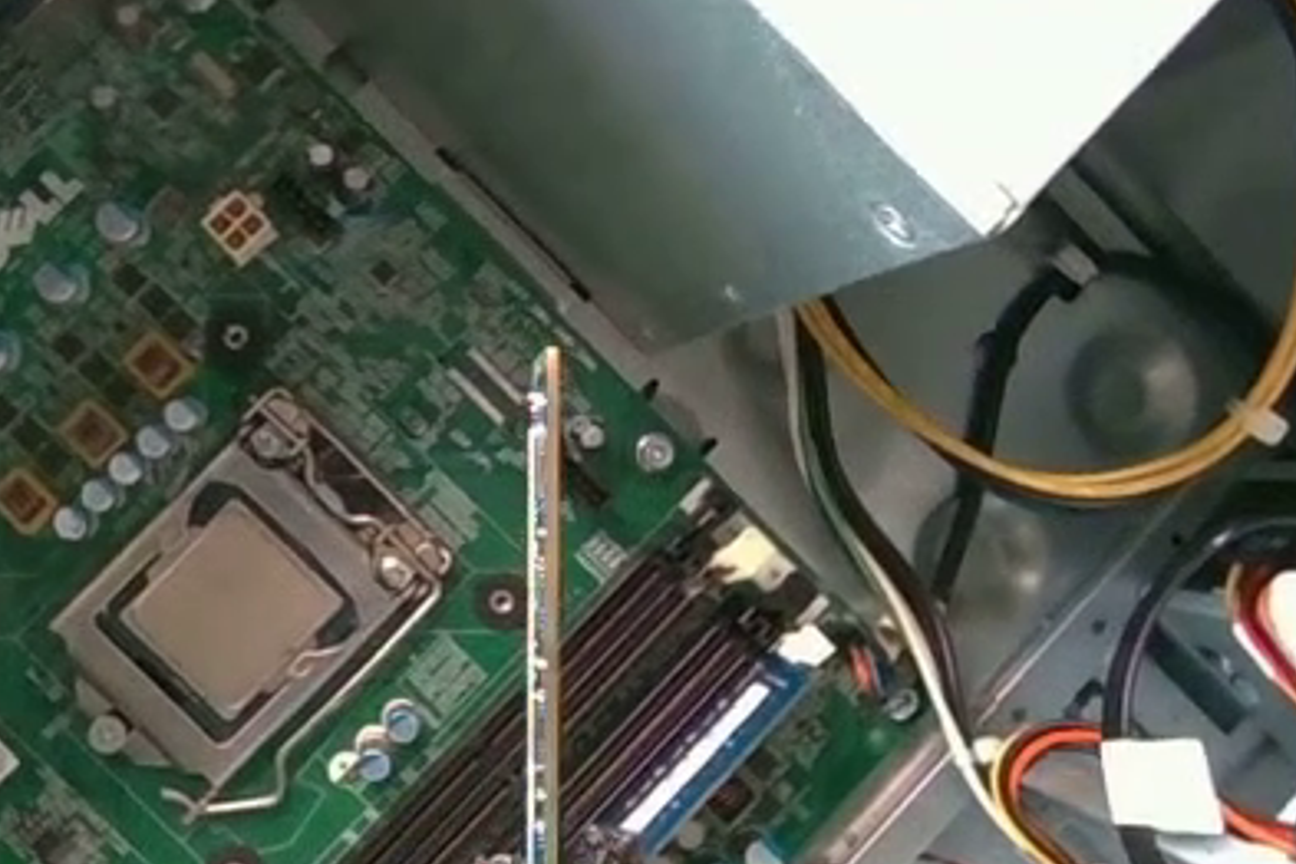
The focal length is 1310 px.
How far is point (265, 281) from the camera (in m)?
0.265
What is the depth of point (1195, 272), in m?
0.288
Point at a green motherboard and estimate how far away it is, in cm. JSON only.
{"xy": [133, 377], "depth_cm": 26.1}
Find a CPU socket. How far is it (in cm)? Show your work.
Pixel: (239, 618)
Edge pixels: (129, 747), (377, 482)
Apparent size = √((377 - 129)² + (747 - 482)²) = 363 px
Physical size ≈ 7.1 cm
Depth = focal length × physical size / apparent size = 1310 × 7.1 / 363 = 25.6 cm
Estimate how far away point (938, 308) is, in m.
0.288
